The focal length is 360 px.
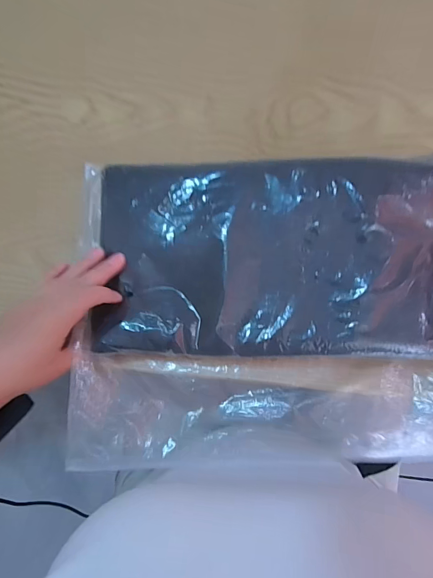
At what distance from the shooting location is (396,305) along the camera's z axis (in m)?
0.31

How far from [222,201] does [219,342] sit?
12.0 centimetres

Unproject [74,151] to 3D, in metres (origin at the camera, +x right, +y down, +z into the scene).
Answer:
(-0.152, -0.138, 0.434)

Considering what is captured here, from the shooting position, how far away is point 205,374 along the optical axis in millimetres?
348

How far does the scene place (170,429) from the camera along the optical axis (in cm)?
33.7

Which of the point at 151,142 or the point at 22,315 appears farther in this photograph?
the point at 151,142

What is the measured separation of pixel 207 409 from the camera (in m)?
0.34

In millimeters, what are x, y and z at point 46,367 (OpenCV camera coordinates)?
(-149, 72, 314)

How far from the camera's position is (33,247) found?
40.6cm

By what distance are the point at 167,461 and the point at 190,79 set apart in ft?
1.30

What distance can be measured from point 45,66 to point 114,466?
43.2cm

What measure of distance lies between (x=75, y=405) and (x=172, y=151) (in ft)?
0.92

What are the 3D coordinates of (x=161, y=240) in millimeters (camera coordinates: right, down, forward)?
(-48, -36, 337)

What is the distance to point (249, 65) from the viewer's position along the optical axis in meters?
0.44

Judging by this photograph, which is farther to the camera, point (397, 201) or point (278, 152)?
point (278, 152)

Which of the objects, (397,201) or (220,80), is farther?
(220,80)

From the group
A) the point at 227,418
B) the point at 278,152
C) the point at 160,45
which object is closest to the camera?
the point at 227,418

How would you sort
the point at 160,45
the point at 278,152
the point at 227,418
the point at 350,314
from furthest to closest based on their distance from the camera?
the point at 160,45, the point at 278,152, the point at 227,418, the point at 350,314

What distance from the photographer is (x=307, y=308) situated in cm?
31.5

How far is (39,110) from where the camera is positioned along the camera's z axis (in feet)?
1.46

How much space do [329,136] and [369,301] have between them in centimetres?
19.6

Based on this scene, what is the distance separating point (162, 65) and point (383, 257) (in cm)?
31.3

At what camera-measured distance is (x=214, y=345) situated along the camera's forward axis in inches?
12.54
